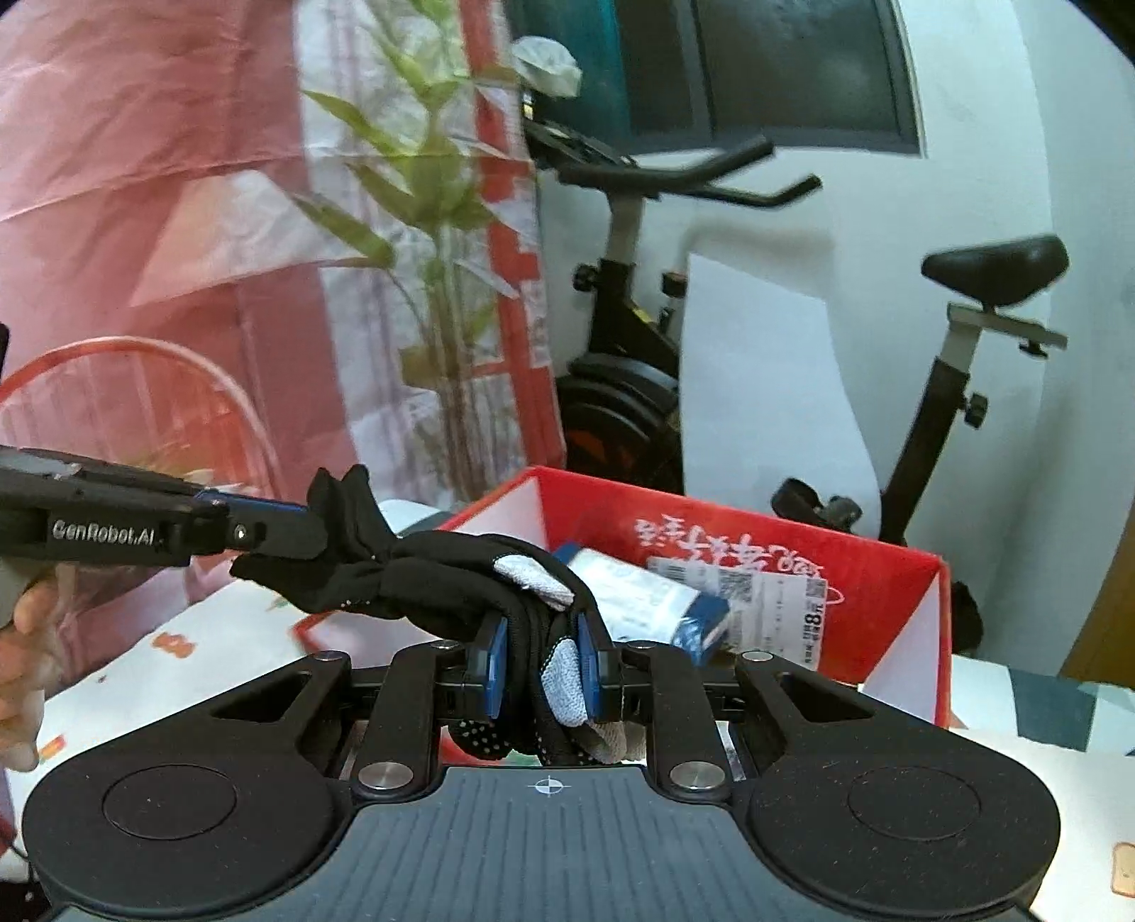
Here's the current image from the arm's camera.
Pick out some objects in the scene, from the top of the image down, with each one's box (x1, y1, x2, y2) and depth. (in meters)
- black exercise bike: [525, 120, 822, 494], 0.947 m
- white paper sheet: [680, 255, 880, 537], 0.815 m
- red cardboard box: [444, 467, 951, 726], 0.278 m
- white paper sheet: [647, 557, 828, 670], 0.322 m

